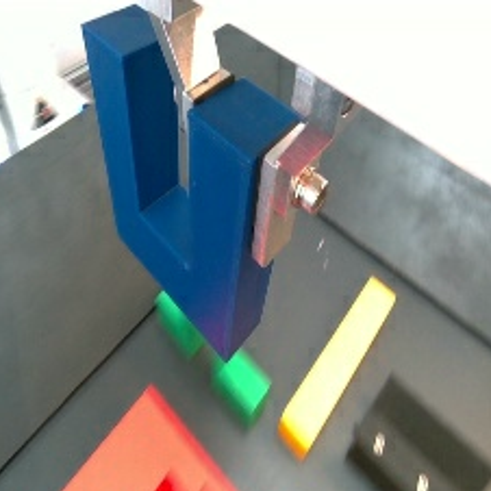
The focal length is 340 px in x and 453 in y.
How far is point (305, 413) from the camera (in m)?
0.369
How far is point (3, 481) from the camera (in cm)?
36.9
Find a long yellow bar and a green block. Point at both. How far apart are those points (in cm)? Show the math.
Long yellow bar: at (311, 407), depth: about 37.3 cm
Green block: at (240, 381), depth: about 37.9 cm
Gap across the image: about 8.1 cm
Depth gap = 37.9 - 37.3 = 0.6 cm
Straight-line distance = sqrt(gap across the image^2 + depth gap^2) = sqrt(8.1^2 + 0.6^2) = 8.1 cm
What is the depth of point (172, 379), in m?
0.428
